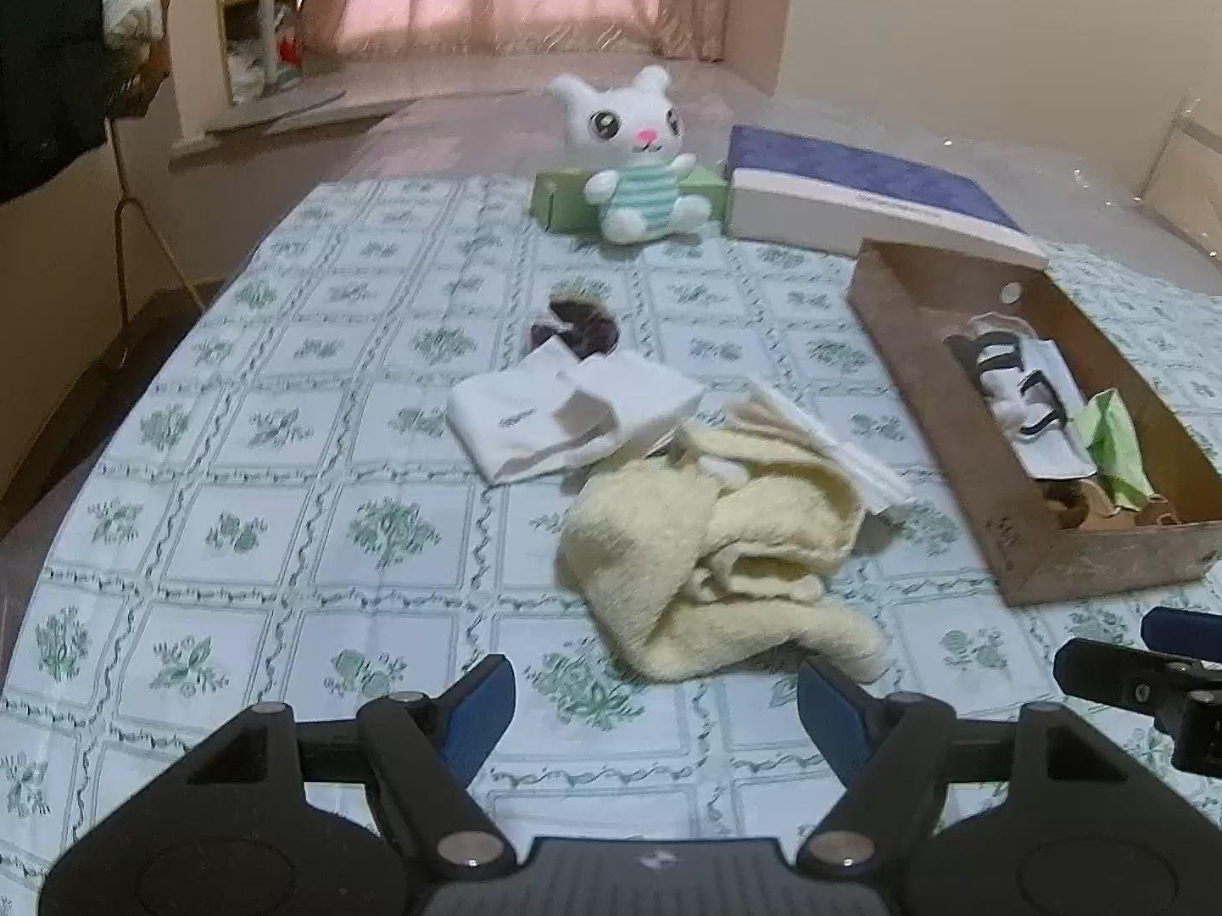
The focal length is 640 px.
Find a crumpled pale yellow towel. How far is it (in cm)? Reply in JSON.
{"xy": [717, 553], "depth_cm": 27.3}
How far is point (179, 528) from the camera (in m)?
0.29
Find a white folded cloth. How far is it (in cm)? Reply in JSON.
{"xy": [573, 417], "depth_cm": 35.7}
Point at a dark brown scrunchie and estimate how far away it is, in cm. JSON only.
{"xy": [577, 326], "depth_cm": 40.7}
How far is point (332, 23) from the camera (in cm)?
138.5
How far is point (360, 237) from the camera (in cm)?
54.0
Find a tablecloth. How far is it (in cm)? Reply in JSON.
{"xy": [251, 502], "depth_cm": 31.6}
